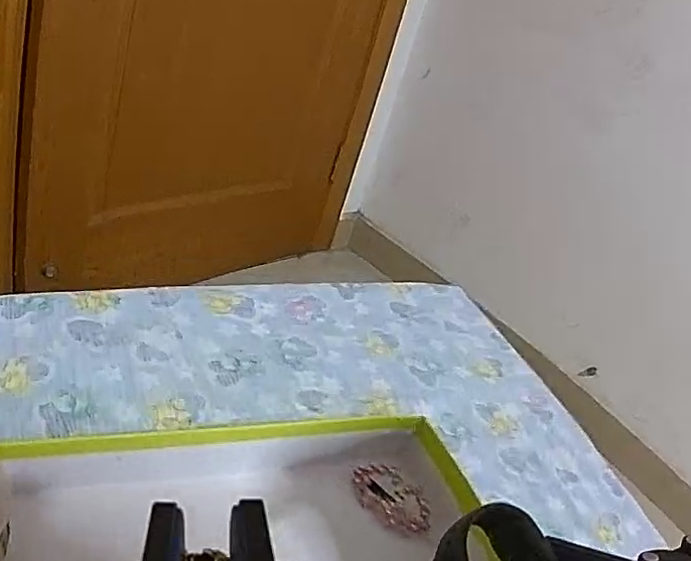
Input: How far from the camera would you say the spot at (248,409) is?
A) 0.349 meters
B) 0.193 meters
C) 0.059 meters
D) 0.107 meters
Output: A
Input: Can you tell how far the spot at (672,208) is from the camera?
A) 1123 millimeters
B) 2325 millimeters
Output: A
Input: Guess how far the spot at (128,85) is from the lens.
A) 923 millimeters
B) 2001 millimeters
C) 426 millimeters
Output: A
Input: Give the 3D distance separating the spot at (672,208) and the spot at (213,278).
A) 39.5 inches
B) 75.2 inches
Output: A
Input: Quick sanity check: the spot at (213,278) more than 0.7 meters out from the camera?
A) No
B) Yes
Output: B
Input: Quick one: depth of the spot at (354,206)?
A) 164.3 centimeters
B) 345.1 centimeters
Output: A
